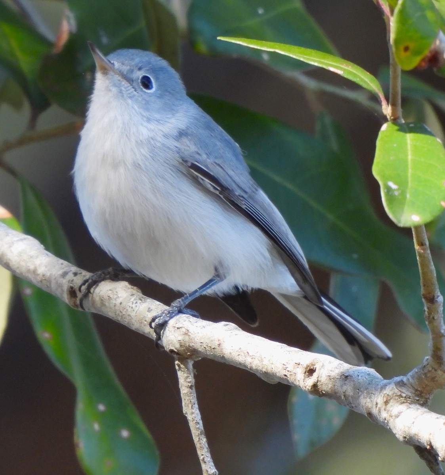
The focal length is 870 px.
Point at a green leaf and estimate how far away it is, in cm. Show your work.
Location: (324, 202)
Edge pixels: (208, 97), (423, 327)
Size in pixels = sqrt((423 - 208)^2 + (327 - 97)^2) = 315 px
True size ≈ 7.6 cm
Depth = focal length * true size / size in pixels = 870 * 7.6 / 315 = 21.0 cm
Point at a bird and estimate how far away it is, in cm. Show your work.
Location: (191, 204)
Edge pixels: (89, 43), (351, 363)
Size in pixels = sqrt((351 - 89)^2 + (363 - 43)^2) = 414 px
True size ≈ 9.2 cm
Depth = focal length * true size / size in pixels = 870 * 9.2 / 414 = 19.3 cm
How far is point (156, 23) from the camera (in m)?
0.20
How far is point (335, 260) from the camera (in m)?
0.20
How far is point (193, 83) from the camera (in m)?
0.28
